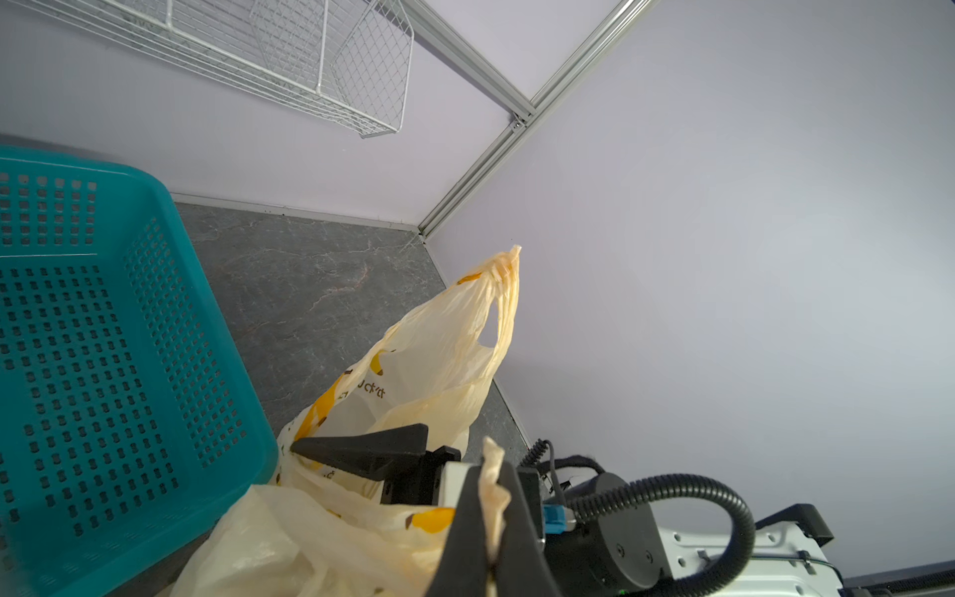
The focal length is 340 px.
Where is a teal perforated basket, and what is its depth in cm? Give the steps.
Position in the image: (137, 442)
Opposite edges: (138, 171), (138, 572)
Apparent size = 572 − 171 = 401 px
Physical size ≈ 35.2 cm
Distance = focal length × physical size ÷ apparent size = 340 × 35.2 ÷ 401 = 29.8 cm
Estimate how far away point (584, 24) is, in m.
0.661
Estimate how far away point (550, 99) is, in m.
0.751
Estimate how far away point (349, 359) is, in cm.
55.4
